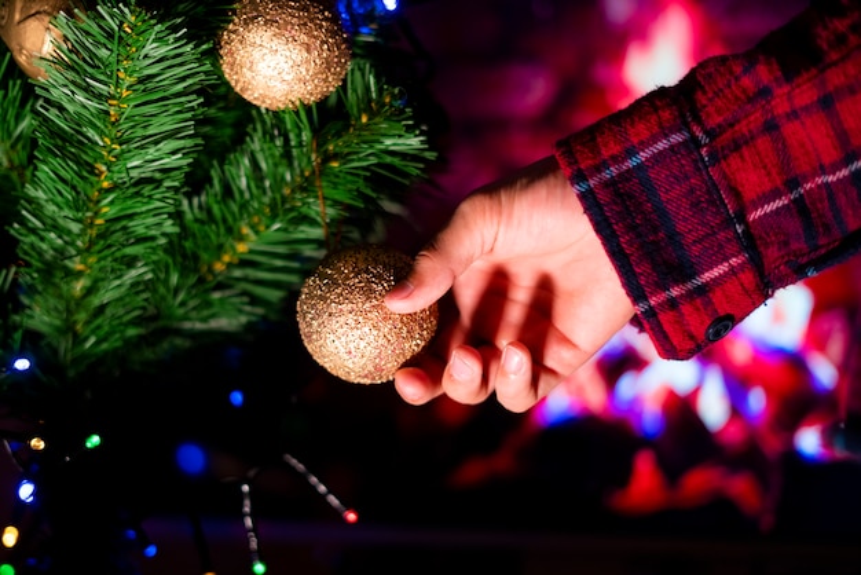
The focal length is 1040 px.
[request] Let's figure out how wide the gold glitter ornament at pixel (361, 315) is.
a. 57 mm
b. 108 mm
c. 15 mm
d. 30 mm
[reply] a
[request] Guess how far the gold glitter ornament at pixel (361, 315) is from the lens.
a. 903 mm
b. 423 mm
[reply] b
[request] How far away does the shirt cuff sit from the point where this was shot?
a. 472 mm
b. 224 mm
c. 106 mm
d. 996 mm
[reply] a
